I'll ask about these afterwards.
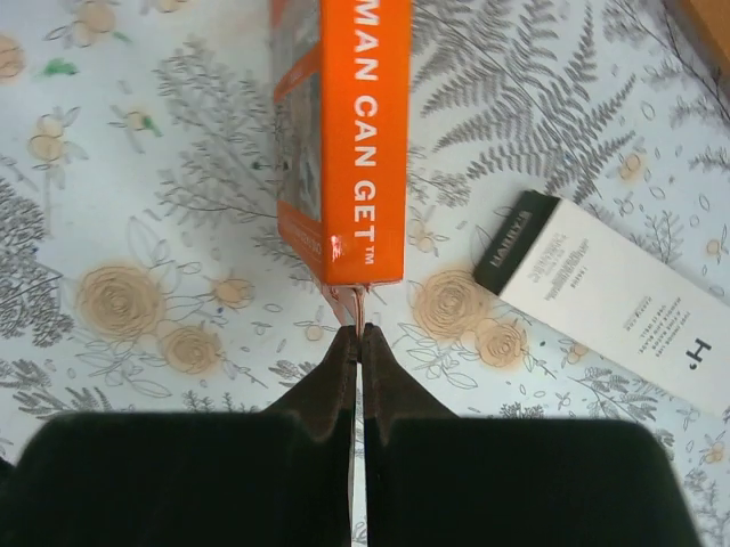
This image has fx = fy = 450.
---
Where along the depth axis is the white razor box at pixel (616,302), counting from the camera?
22.3 cm.

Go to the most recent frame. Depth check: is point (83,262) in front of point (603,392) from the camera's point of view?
Yes.

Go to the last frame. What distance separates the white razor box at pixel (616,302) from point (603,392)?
8.7 cm.

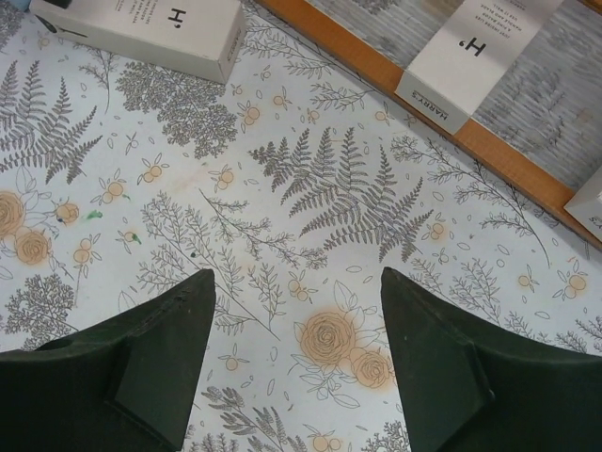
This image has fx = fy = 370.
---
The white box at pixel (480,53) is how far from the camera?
25.6 cm.

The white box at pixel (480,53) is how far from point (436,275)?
16.5 cm.

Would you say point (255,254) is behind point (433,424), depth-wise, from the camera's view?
Yes.

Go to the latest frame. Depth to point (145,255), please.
29.9 cm.

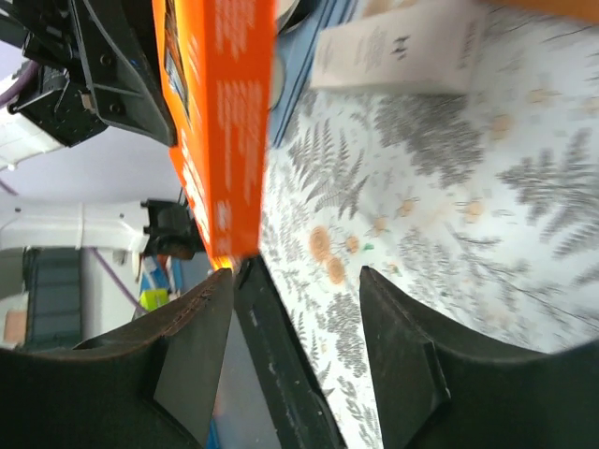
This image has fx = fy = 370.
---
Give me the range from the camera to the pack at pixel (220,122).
13.0 cm.

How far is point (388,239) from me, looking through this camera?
33.1 cm.

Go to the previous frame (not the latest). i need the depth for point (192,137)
31.3 cm.

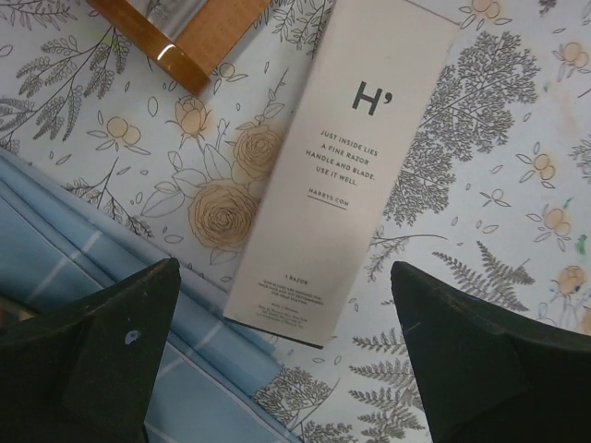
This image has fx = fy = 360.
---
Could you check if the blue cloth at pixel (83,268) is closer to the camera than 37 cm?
Yes.

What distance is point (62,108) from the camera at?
18.2 cm.

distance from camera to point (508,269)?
22.3 cm.

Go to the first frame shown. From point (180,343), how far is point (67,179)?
9.3 cm.

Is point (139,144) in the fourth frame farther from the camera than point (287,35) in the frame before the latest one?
No.

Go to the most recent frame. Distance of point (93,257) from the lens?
19.0 cm.

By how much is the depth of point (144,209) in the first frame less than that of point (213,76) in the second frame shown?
10.0 cm.

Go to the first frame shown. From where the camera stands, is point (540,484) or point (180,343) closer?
Point (540,484).

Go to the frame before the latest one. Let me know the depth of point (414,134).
30.8 cm.

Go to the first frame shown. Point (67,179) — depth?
20.3 cm.

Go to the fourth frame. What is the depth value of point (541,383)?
6.2 cm.

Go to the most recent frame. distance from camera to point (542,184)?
21.3 cm.

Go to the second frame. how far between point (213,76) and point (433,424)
30.3 cm.

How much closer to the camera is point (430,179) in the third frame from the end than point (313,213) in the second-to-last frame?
12.7 cm.

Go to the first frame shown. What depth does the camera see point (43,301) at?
21.6 cm.

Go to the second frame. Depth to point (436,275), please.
29.3 cm.

